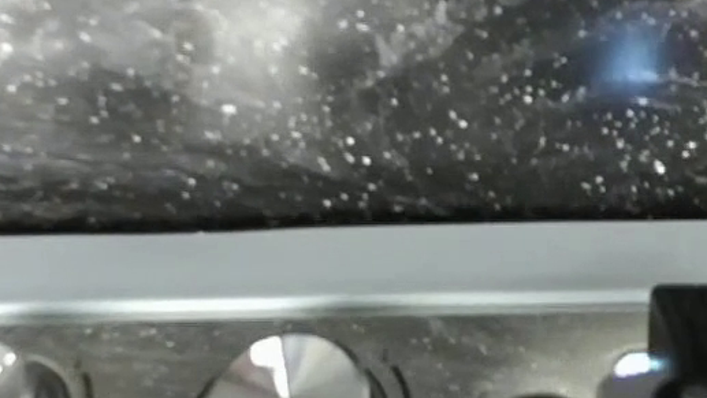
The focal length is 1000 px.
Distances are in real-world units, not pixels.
Length of the straight line joining the point at (252, 215) and the point at (271, 11)? 5.2 cm
What's the straight distance from the point at (301, 67) over to the point at (152, 248)? 5.0 cm
Hey, which is nearer the camera, the point at (252, 215) or the point at (683, 391)? the point at (683, 391)
How far is the point at (152, 248) from me, looking through this camera? 20.8 cm
